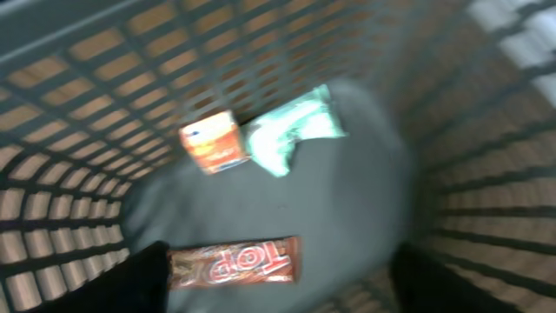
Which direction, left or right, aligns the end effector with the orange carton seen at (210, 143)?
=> left
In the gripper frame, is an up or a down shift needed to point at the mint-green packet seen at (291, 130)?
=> down
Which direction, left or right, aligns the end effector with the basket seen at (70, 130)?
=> left
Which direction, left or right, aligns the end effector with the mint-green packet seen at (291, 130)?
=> right
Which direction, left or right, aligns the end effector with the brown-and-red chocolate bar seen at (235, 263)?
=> left
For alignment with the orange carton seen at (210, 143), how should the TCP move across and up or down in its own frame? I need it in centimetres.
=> left: 7.2 cm, down: 4.6 cm
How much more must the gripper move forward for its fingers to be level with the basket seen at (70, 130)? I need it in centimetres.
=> 13.6 cm
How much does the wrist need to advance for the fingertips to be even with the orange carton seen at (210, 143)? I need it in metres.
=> 0.201 m
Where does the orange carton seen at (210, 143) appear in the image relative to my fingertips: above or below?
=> above
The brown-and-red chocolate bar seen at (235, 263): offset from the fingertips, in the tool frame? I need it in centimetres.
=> left: 5.0 cm, down: 17.6 cm, forward: 16.3 cm
